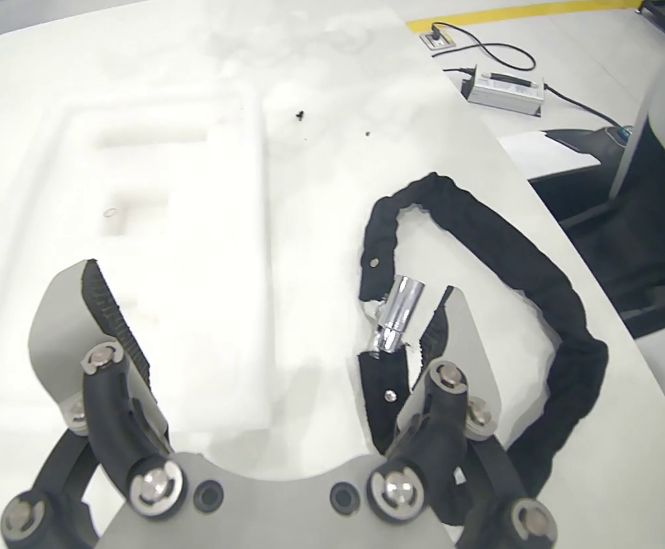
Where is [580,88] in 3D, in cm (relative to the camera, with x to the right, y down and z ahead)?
(101.6, -76.0, 138.8)

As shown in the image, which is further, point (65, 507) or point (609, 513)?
point (609, 513)

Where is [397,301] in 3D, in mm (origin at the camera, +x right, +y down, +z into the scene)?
(40, 17, 209)

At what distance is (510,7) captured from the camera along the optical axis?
1630 millimetres

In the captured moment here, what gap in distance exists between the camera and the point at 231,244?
0.717 ft

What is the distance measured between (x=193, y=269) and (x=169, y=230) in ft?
0.13

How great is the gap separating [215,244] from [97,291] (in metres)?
0.13

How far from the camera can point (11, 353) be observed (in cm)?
16.8

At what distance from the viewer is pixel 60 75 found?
333 millimetres

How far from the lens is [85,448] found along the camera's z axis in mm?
72

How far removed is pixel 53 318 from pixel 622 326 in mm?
350

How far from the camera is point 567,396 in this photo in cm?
21.7

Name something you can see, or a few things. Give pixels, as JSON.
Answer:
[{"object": "black sleeved chain", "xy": [565, 329]}]

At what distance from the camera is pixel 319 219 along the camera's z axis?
280mm

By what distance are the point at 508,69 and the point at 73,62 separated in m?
1.60

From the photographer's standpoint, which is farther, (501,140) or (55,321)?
(501,140)

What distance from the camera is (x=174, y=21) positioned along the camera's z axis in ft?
1.31

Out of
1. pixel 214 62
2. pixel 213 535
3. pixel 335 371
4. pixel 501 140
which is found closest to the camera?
pixel 213 535
